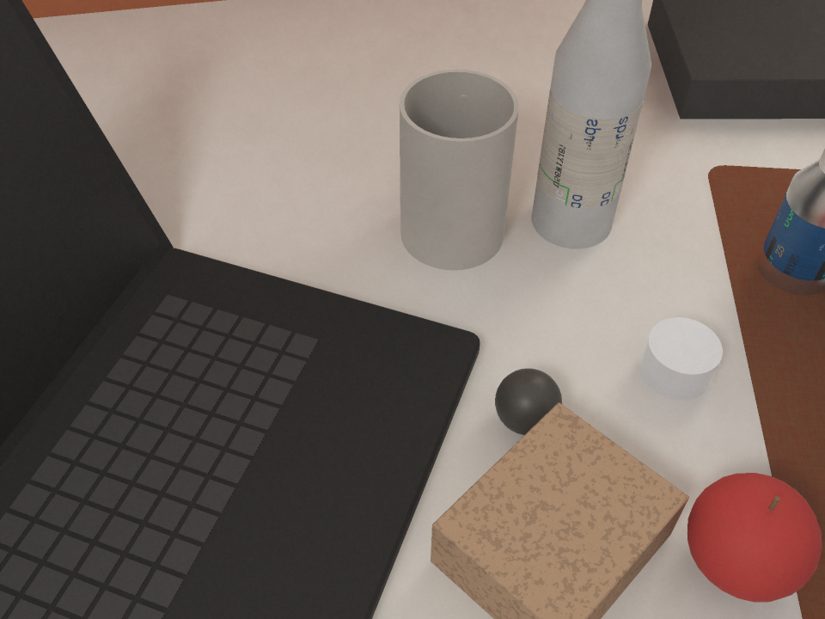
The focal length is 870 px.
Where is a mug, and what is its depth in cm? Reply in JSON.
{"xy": [455, 171], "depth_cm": 54.7}
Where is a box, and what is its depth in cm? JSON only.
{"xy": [556, 524], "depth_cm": 43.8}
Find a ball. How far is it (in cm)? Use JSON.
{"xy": [526, 399], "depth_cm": 49.8}
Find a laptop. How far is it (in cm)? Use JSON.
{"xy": [187, 398], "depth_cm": 52.8}
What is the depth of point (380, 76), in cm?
76.9
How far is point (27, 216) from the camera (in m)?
0.502
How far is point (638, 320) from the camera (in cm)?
58.6
